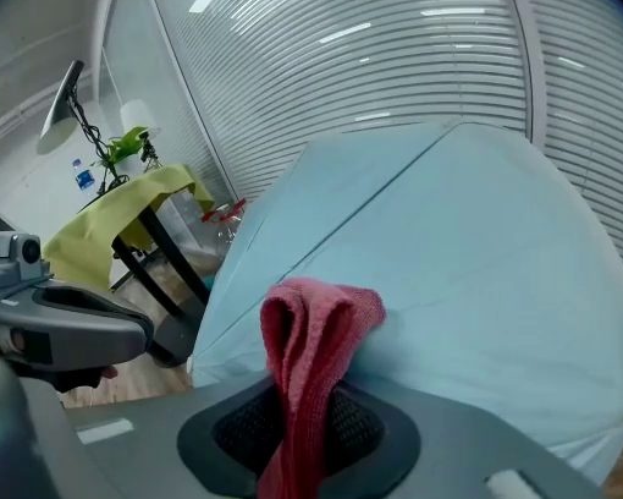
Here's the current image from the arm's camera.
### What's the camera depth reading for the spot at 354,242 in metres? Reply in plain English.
It's roughly 0.142m from the lens.

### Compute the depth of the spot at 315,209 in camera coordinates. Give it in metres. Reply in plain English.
Somewhere near 0.197m.

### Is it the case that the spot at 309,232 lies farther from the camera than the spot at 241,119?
no

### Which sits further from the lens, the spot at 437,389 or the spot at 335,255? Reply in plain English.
It's the spot at 335,255.

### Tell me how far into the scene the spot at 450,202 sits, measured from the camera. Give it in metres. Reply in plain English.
It's 0.112m away.

